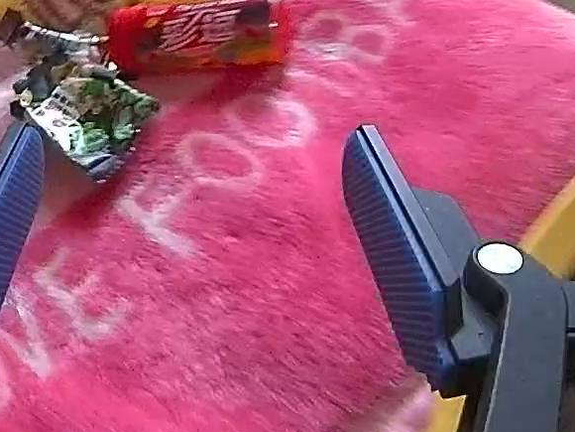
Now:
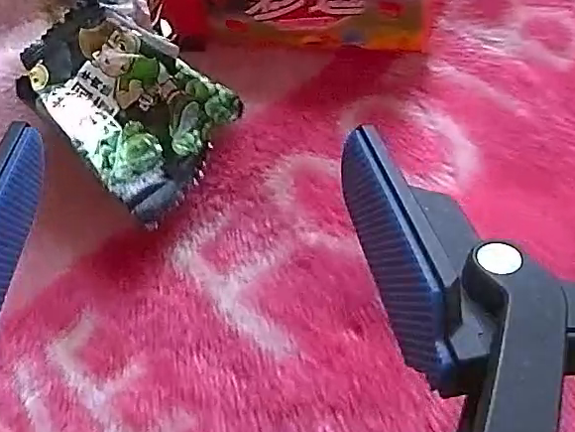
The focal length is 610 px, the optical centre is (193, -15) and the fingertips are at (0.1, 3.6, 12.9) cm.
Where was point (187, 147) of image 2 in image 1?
[124, 134]
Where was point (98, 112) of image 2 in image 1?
[65, 118]
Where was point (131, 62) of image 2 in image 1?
[86, 83]
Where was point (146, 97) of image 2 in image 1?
[96, 106]
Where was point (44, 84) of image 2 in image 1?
[29, 102]
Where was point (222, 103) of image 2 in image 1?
[146, 105]
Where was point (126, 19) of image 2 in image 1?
[83, 59]
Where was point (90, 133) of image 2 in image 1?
[61, 130]
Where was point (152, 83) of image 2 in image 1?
[100, 96]
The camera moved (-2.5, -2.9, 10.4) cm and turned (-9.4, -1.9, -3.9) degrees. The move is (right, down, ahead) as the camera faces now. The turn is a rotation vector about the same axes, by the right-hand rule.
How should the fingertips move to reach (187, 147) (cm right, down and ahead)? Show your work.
Same point in image 1: (124, 134)
Lens distortion: small
With the camera's turn undone = (124, 134) rotated by (9.4, 1.9, 3.9) degrees = (140, 27)
Parallax in y = 27 − 147 = -120 px
Pixels from centre = 27 − (-15) = 42 px
Depth = (focal length × move down − pixels from centre × move ahead) ÷ parallax = (610 × (-2.9) − 42 × 10.4) ÷ (-120) = (-1769 − 436.8) ÷ (-120) = -2205.8 ÷ (-120) = 18.4 cm
Right of the camera = (x − centre x) × depth ÷ focal length = (187 − 193) × 18.4 ÷ 610 = -0.2 cm
Down from the camera = (y − centre y) × depth ÷ focal length = (147 − (-15)) × 18.4 ÷ 610 = 4.9 cm
From the fingertips = (right, down, depth) − fingertips = (-0.2, 4.9, 18.4) − (0.1, 3.6, 12.9) = (-0.3, 1.3, 5.5) cm
Between the fingers? no
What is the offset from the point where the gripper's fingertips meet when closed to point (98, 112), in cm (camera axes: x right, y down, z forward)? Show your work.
Same point in image 1: (65, 118)
Lens distortion: small
With the camera's turn undone = (65, 118) rotated by (9.4, 1.9, 3.9) degrees = (83, 7)
Parallax in y = 7 − 112 = -105 px
Pixels from centre = 7 − (-15) = 22 px
Depth = (focal length × move down − pixels from centre × move ahead) ÷ parallax = (610 × (-2.9) − 22 × 10.4) ÷ (-105) = (-1769 − 228.8) ÷ (-105) = -1997.8 ÷ (-105) = 19.0 cm
Right of the camera = (x − centre x) × depth ÷ focal length = (98 − 193) × 19.0 ÷ 610 = -3.0 cm
Down from the camera = (y − centre y) × depth ÷ focal length = (112 − (-15)) × 19.0 ÷ 610 = 4.0 cm
From the fingertips = (right, down, depth) − fingertips = (-3.0, 4.0, 19.0) − (0.1, 3.6, 12.9) = (-3.1, 0.4, 6.1) cm
Between the fingers? no
